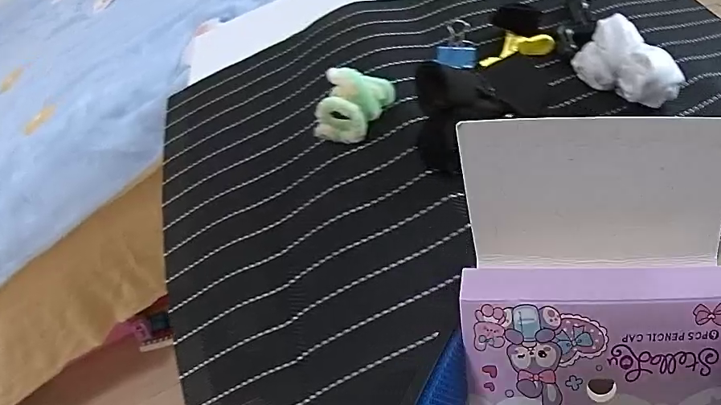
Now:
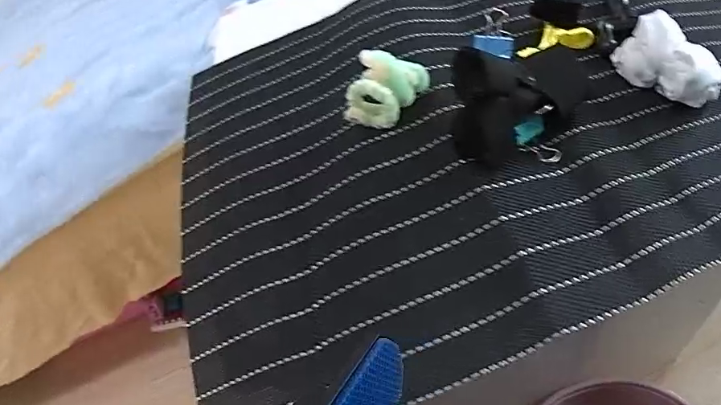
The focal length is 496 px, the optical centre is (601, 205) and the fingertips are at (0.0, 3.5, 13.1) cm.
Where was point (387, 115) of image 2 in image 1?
[355, 130]
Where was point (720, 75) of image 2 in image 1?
[678, 74]
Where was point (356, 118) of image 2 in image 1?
[326, 134]
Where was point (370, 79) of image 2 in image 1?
[338, 95]
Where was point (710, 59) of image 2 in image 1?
[668, 59]
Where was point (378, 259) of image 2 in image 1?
[353, 271]
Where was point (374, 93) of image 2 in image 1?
[341, 109]
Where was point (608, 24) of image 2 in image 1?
[569, 29]
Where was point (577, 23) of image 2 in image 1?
[538, 30]
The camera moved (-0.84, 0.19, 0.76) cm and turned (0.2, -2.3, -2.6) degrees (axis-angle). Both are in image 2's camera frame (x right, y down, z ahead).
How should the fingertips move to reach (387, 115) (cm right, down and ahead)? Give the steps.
Same point in image 1: (355, 130)
Lens distortion: too large to triangulate
Estimated depth: about 24.2 cm
Right of the camera: about -11.3 cm
Down from the camera: about -4.7 cm
Offset = (right, down, depth) - fingertips = (-11.3, -4.7, 24.2) - (0.0, 3.5, 13.1) = (-11.3, -8.2, 11.1) cm
Between the fingers? no
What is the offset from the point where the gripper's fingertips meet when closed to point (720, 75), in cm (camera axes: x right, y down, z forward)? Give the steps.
Same point in image 1: (678, 74)
Lens distortion: too large to triangulate
Estimated depth: about 28.3 cm
Right of the camera: about 7.1 cm
Down from the camera: about -7.8 cm
Offset = (right, down, depth) - fingertips = (7.1, -7.8, 28.3) - (0.0, 3.5, 13.1) = (7.1, -11.3, 15.2) cm
Between the fingers? no
